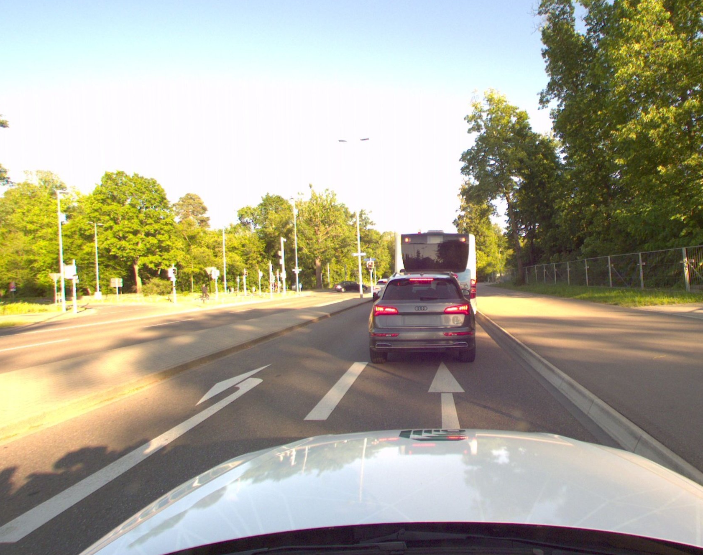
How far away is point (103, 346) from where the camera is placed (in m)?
11.4

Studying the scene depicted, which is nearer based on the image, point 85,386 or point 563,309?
point 85,386

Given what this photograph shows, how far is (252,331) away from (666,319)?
35.5 feet

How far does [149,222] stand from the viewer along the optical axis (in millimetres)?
74703

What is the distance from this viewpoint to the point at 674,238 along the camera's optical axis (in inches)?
666

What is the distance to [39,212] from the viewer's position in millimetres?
81166

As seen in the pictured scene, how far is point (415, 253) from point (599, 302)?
829 centimetres

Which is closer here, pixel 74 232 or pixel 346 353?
pixel 346 353

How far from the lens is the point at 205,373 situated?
7.31 m

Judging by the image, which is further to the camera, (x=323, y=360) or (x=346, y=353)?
(x=346, y=353)

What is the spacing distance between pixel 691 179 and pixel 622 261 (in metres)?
6.48

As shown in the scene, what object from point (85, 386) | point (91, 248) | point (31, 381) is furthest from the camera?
point (91, 248)

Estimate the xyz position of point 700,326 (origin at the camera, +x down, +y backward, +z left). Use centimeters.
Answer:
(105, -751, -751)

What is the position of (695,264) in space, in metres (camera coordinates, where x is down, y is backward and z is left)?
(-0.55, -14.96, -14.71)

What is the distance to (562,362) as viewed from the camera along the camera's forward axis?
565 centimetres

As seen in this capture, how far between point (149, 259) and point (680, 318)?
77.3 m

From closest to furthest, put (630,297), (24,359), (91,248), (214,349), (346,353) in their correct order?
(346,353) → (214,349) → (24,359) → (630,297) → (91,248)

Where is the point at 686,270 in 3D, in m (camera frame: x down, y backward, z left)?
(-0.28, -13.89, -13.24)

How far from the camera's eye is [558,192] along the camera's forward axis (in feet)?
106

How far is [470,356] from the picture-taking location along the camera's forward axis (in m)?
6.92

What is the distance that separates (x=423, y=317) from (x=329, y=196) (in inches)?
2566

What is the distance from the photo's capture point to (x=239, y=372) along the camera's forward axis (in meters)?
7.27

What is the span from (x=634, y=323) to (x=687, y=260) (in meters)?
10.9
